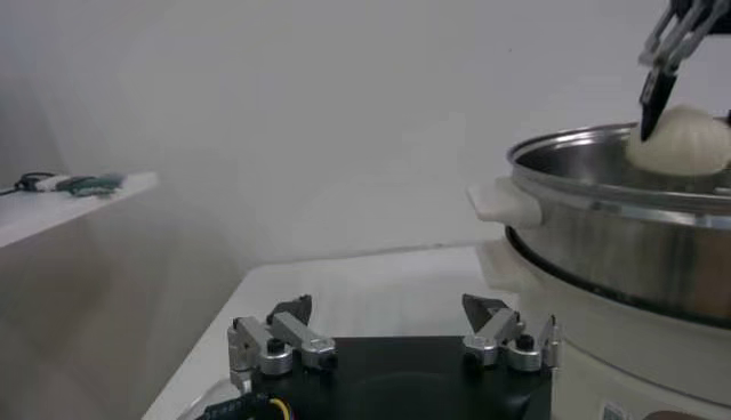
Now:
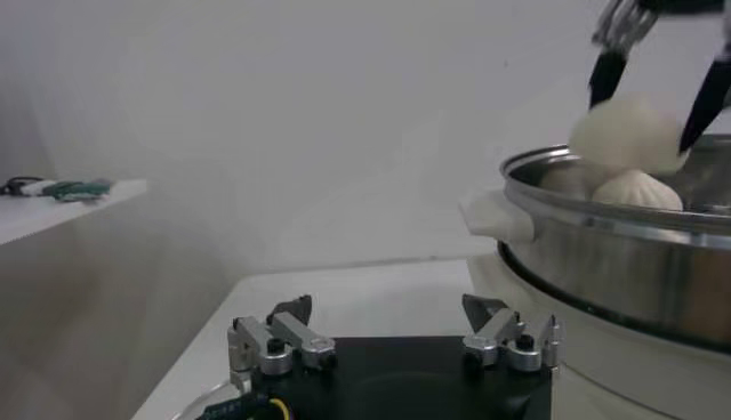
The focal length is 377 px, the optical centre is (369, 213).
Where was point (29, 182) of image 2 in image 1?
[42, 177]
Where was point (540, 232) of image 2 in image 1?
[548, 216]
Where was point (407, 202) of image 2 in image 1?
[413, 191]
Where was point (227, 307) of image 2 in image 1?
[236, 299]
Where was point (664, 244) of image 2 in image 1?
[669, 226]
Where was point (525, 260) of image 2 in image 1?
[533, 244]
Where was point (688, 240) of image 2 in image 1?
[693, 221]
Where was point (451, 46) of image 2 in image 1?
[456, 33]
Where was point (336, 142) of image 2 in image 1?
[342, 132]
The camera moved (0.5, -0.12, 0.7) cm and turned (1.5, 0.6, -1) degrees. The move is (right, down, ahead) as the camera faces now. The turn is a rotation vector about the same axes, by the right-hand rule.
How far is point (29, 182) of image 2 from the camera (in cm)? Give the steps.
In image 1: (42, 177)
Lens distortion: small
Without the rotation = (42, 177) rotated by (-1.5, -0.6, 1) degrees = (36, 181)
Disparity in x = 36 - 29 = 7 px, too small to triangulate
Depth ≈ 55.8 cm
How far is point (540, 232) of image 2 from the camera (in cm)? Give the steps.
In image 1: (548, 216)
Lens distortion: small
Without the rotation = (548, 216) rotated by (-1.5, -0.6, 1) degrees = (543, 229)
Disparity in x = 543 - 540 = 3 px, too small to triangulate
Depth ≈ 25.9 cm
